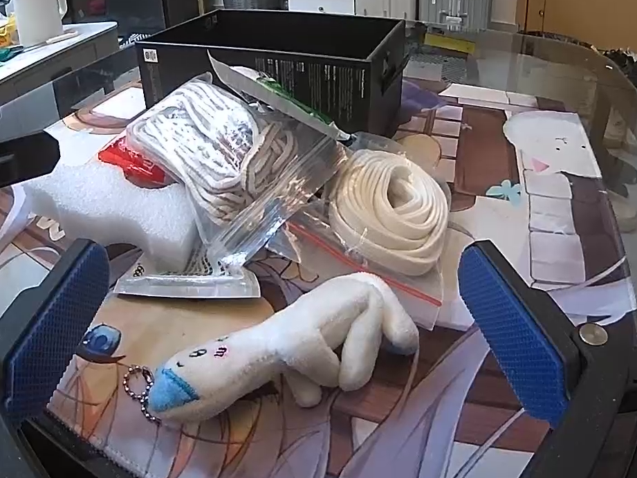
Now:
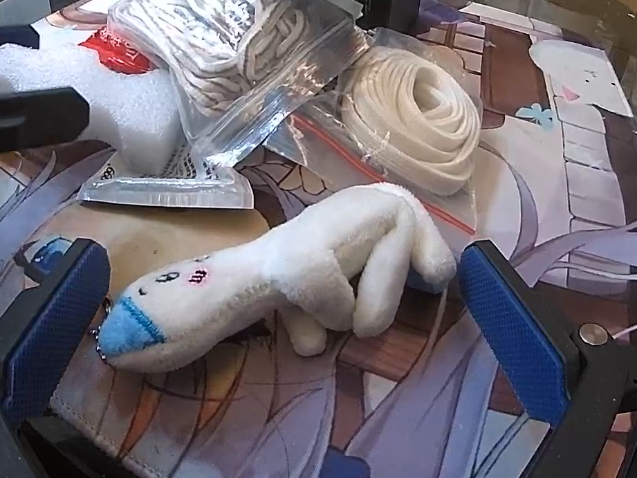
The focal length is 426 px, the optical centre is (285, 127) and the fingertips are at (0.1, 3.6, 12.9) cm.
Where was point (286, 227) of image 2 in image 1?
[285, 312]
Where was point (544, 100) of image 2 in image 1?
[514, 176]
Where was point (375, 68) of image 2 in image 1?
[354, 175]
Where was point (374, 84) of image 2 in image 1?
[353, 190]
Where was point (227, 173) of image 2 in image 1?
[237, 270]
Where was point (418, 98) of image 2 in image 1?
[393, 195]
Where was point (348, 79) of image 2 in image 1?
[332, 188]
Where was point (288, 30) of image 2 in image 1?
[280, 149]
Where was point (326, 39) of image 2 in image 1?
[312, 154]
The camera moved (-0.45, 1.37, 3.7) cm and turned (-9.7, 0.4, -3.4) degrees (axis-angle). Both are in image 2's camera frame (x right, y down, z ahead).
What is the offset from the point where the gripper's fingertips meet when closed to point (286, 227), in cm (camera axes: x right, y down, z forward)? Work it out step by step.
Same point in image 1: (285, 312)
Lens distortion: too large to triangulate
Estimated depth ≈ 10.6 cm
Right of the camera = (x - centre x) · depth / focal length = (286 - 285) · 10.6 / 426 = 0.0 cm
Down from the camera = (y - centre y) · depth / focal length = (227 - 127) · 10.6 / 426 = 2.5 cm
Offset = (right, down, depth) - fingertips = (0.0, 2.5, 10.6) - (0.1, 3.6, 12.9) = (-0.1, -1.1, -2.3) cm
If I closed now, would that point be between the fingertips? maybe
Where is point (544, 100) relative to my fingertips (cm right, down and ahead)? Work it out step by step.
Same point in image 1: (514, 176)
Lens distortion: too large to triangulate
Estimated depth ≈ 21.5 cm
Right of the camera ≈ 15.1 cm
Down from the camera ≈ -1.5 cm
Offset = (right, down, depth) - fingertips = (15.1, -1.5, 21.5) - (0.1, 3.6, 12.9) = (15.0, -5.1, 8.6) cm
If I closed now, would that point be between the fingertips? no
